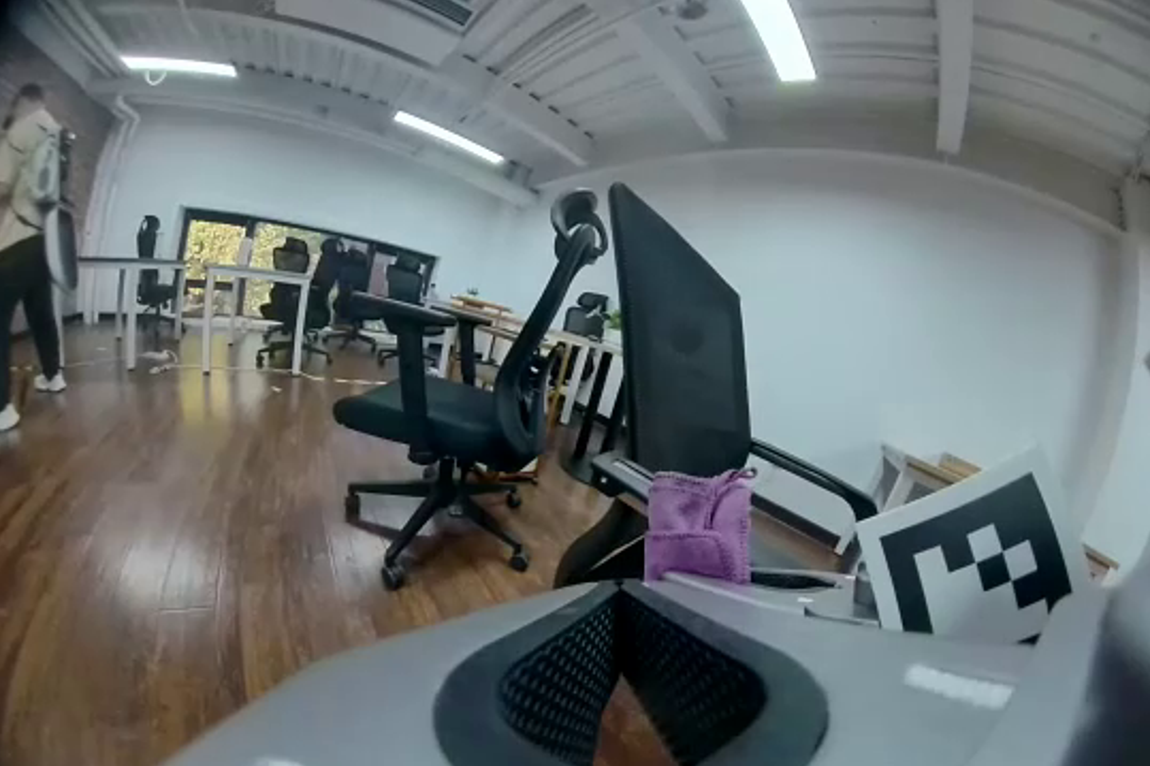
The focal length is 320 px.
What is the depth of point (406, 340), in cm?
62.8
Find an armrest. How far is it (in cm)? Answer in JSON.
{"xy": [863, 506], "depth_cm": 56.0}
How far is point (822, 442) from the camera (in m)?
1.866
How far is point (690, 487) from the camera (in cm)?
20.5
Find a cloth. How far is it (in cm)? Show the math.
Pixel: (698, 519)
Endpoints: (650, 522), (748, 527)
Apparent size = sqrt((748 - 650)^2 + (527 - 522)^2) = 98 px
True size ≈ 6.0 cm
Depth = focal length * true size / apparent size = 320 * 6.0 / 98 = 19.6 cm
